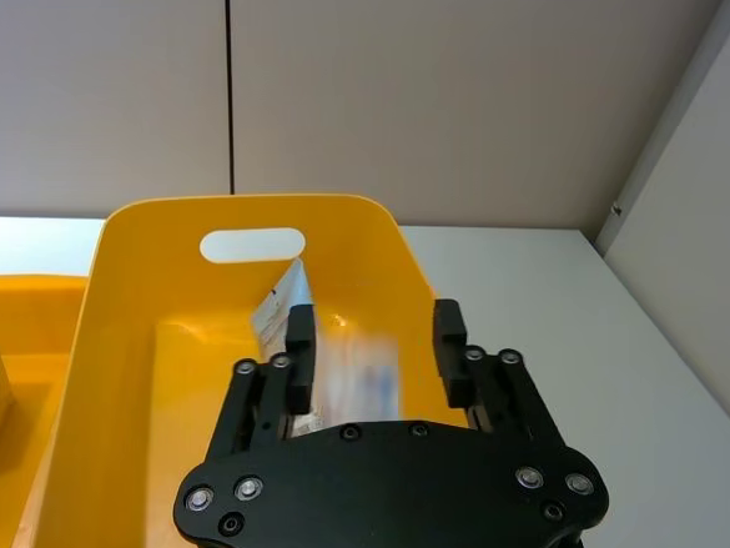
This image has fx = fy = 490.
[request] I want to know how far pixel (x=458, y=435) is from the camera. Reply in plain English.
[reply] The range from the camera to pixel (x=458, y=435) is 0.115 m.
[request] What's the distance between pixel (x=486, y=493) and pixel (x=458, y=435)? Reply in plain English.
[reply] The distance separating pixel (x=486, y=493) and pixel (x=458, y=435) is roughly 0.017 m.
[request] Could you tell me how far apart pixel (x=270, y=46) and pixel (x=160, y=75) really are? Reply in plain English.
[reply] A straight line from pixel (x=270, y=46) to pixel (x=160, y=75) would be 0.093 m long.
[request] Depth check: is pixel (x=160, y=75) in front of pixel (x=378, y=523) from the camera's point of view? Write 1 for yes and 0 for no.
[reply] 0
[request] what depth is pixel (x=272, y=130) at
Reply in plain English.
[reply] The depth of pixel (x=272, y=130) is 0.439 m.
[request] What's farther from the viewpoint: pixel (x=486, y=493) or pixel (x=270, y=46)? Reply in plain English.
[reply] In this photo, of pixel (x=486, y=493) and pixel (x=270, y=46), the more distant one is pixel (x=270, y=46).
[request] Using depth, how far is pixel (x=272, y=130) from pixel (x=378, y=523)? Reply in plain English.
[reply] A straight line from pixel (x=272, y=130) to pixel (x=378, y=523) would be 0.397 m long.
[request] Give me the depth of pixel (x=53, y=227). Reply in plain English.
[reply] Looking through the camera, pixel (x=53, y=227) is about 0.452 m away.
